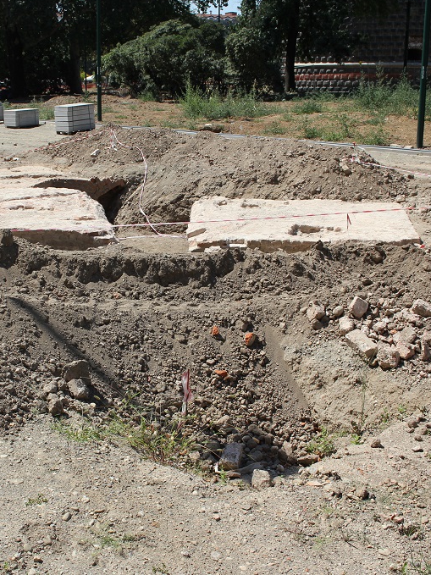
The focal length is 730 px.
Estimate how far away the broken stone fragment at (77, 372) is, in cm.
568.4
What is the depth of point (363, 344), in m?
6.50
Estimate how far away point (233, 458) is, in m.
5.38
